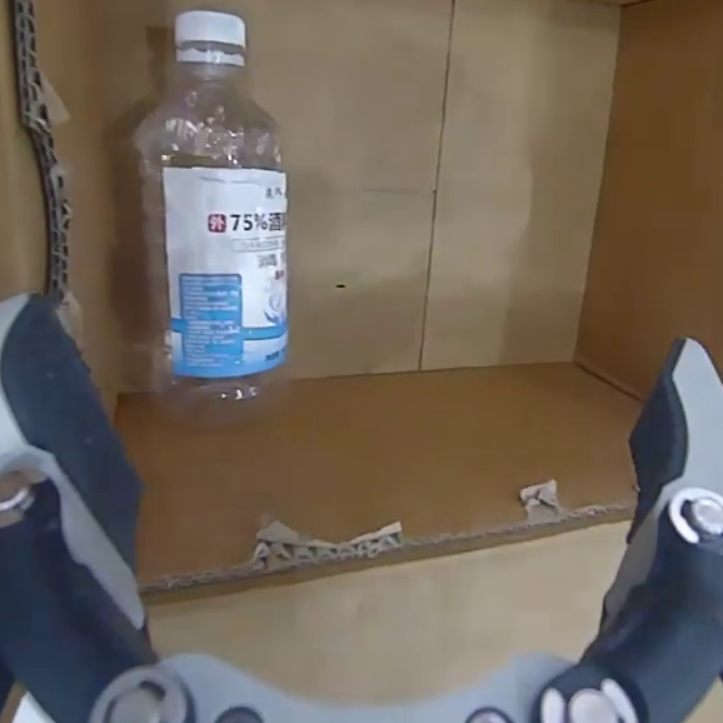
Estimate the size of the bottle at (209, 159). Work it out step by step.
Real size ≈ 17.9 cm
Opposite edges: (199, 10), (228, 418)
Size in the image = sqrt((228 - 199)^2 + (418 - 10)^2) = 409 px
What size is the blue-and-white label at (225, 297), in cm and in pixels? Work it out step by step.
Real size ≈ 9.0 cm
Opposite edges: (224, 168), (227, 376)
Size in the image = sqrt((227 - 224)^2 + (376 - 168)^2) = 208 px
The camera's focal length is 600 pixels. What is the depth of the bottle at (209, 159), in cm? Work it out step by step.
Distance = focal length * real size / size in the image = 600 * 17.9 / 409 = 26.3 cm
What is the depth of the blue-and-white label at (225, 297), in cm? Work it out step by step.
Distance = focal length * real size / size in the image = 600 * 9.0 / 208 = 26.0 cm
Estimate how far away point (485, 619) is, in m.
0.228
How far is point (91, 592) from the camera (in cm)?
7.4
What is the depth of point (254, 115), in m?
0.258
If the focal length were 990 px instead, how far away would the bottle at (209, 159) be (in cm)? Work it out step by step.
Distance = focal length * real size / size in the image = 990 * 17.9 / 409 = 43.3 cm
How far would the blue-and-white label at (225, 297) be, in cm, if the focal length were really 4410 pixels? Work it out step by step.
Distance = focal length * real size / size in the image = 4410 * 9.0 / 208 = 190.8 cm
